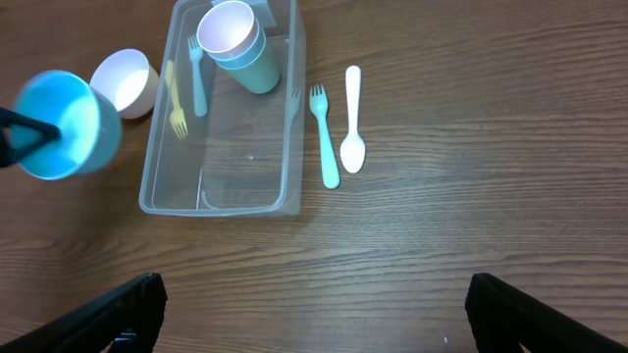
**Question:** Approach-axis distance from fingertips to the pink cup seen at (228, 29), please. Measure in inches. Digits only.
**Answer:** 14.2

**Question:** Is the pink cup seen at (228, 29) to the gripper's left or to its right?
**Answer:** left

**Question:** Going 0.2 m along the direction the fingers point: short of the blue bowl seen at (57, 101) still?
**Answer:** Yes.

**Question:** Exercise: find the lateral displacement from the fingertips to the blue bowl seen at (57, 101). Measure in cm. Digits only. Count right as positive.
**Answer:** -30.7

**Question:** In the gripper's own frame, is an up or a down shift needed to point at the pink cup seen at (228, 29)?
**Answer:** up

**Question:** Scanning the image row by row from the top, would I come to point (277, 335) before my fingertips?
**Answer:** No.

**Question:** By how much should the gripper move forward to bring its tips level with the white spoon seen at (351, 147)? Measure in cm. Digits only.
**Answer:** 33.1

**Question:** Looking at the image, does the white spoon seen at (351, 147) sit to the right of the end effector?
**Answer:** Yes.

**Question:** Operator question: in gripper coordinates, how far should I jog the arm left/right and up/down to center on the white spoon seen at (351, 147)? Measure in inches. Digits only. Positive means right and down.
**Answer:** [2.0, 2.8]

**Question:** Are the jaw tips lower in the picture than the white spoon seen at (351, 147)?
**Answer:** Yes.

